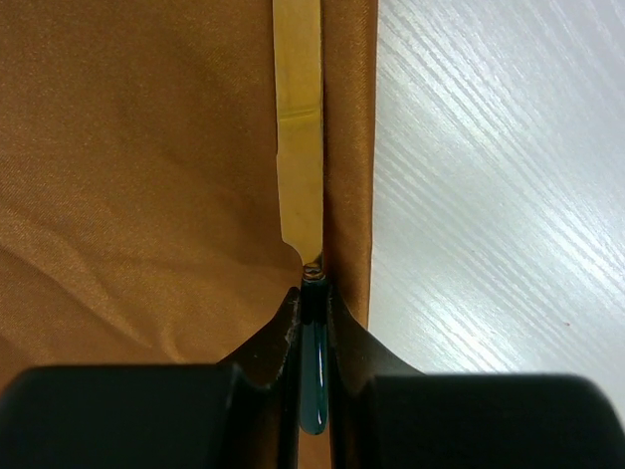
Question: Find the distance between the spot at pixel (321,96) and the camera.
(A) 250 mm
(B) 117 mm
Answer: (B)

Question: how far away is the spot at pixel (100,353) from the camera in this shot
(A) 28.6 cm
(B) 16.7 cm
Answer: (B)

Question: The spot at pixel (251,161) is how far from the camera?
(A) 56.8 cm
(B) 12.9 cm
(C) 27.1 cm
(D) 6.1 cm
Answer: (B)

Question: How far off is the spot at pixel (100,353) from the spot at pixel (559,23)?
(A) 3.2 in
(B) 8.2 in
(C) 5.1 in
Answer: (B)

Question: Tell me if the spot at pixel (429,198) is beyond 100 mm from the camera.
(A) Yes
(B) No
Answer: (A)

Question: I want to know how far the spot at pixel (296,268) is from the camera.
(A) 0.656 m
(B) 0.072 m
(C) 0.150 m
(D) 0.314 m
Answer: (C)

